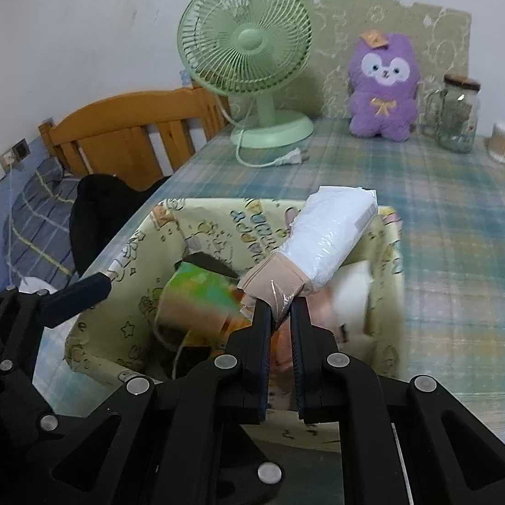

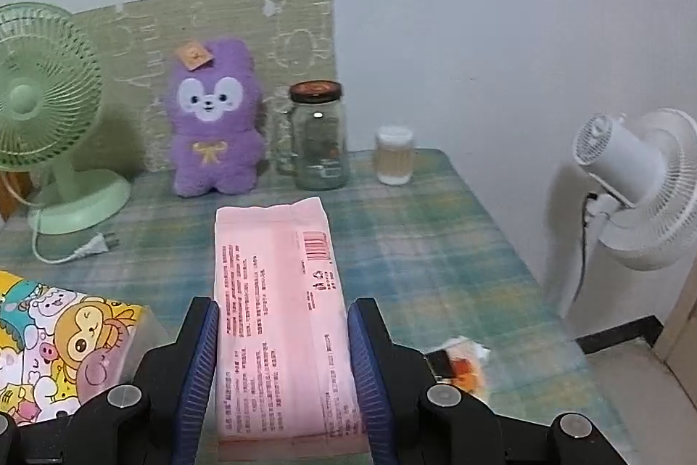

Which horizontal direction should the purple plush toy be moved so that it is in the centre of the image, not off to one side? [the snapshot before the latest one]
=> Left.
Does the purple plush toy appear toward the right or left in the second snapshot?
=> Left.
